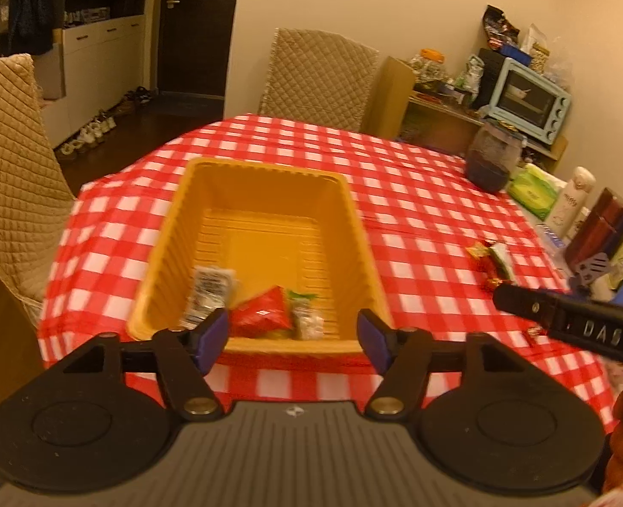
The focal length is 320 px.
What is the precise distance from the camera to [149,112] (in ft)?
7.886

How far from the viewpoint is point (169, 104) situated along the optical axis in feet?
8.515

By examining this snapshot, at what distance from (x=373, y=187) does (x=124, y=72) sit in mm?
2809

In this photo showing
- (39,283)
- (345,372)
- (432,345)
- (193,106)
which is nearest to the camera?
(432,345)

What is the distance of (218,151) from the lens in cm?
54.8

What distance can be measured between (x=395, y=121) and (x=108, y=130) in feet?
7.201

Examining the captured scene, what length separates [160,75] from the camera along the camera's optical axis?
8.764ft

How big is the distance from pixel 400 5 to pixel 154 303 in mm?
1552

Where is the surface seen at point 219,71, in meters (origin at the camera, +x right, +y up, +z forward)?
(-0.886, 1.771, 2.658)

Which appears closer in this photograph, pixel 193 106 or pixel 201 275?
pixel 201 275

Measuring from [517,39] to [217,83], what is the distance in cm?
267.2

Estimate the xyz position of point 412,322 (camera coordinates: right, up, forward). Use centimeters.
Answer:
(12.0, -8.2, 35.8)

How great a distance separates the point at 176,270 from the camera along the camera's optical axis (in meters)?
0.296

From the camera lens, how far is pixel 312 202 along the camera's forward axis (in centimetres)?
44.2

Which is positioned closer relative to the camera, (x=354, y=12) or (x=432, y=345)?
(x=432, y=345)

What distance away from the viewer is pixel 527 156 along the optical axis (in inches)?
49.65

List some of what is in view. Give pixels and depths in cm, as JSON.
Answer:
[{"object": "silver packet", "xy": [209, 287], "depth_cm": 30.6}, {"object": "red packet", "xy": [262, 313], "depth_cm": 28.4}, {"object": "green-and-white packet", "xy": [305, 319], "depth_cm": 30.9}, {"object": "yellow plastic tray", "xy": [260, 168], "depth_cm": 40.8}]

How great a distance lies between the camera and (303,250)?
40.7 centimetres
